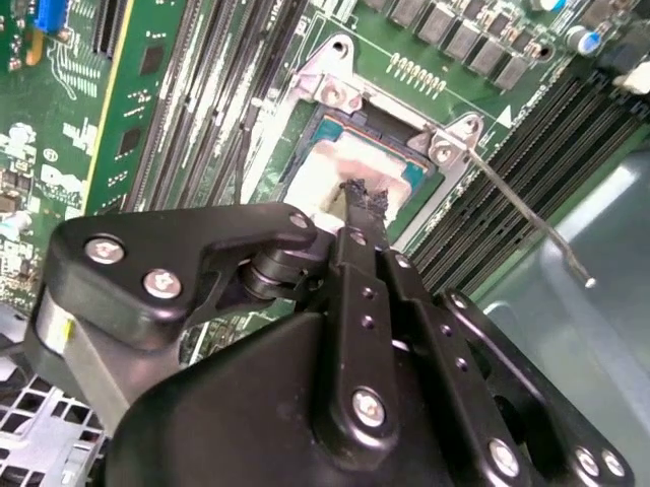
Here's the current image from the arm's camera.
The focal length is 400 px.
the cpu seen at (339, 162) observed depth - 15 cm.
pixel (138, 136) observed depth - 14 cm.
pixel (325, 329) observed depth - 8 cm.
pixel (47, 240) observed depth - 18 cm.
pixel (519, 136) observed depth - 15 cm.
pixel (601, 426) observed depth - 13 cm.
